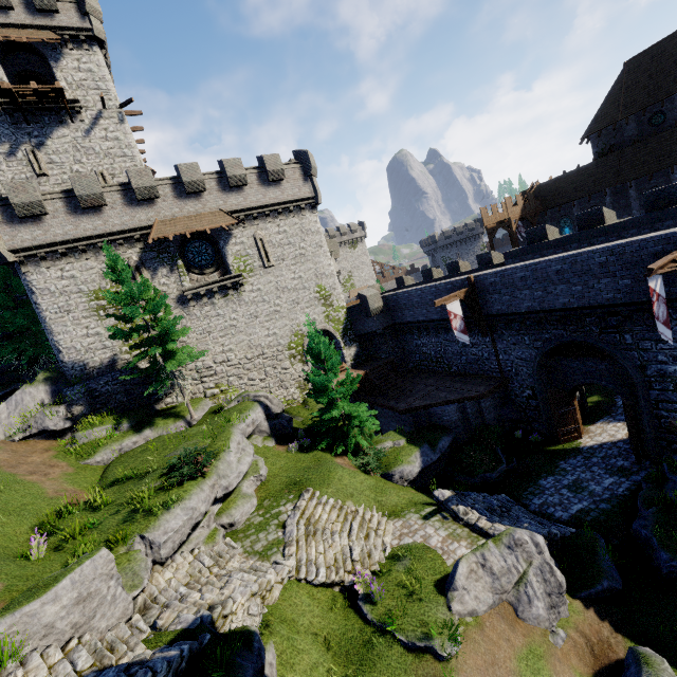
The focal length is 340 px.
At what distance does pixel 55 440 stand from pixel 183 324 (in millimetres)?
9396

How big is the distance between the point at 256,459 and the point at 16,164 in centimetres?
2624

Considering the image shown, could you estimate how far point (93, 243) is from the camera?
20.5 m

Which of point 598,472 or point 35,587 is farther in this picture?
point 598,472

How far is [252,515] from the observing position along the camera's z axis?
47.4ft

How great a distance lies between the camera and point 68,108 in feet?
79.0

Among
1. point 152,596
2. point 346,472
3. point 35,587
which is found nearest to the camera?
point 35,587

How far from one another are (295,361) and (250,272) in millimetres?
7588

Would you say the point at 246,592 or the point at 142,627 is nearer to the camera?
the point at 142,627

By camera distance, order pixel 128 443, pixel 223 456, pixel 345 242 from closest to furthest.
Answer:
1. pixel 223 456
2. pixel 128 443
3. pixel 345 242

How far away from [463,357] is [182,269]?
2064cm

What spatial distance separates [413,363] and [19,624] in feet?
87.6

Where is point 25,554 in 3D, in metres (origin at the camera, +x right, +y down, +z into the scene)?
(-9.47, 6.56, 10.26)

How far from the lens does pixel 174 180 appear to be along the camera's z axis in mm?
22500

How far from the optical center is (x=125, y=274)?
59.3 ft

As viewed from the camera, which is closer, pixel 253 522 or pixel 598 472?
pixel 253 522

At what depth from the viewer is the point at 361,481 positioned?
1609 cm

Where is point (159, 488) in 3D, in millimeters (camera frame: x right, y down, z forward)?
(-7068, 5900, 13344)

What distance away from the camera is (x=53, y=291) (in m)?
19.8

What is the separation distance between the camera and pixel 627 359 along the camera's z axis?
15.9 metres

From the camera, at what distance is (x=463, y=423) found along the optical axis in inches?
850

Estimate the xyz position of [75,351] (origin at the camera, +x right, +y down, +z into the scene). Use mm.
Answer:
(-15738, 792, 20266)

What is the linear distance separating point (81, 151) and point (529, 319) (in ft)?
108
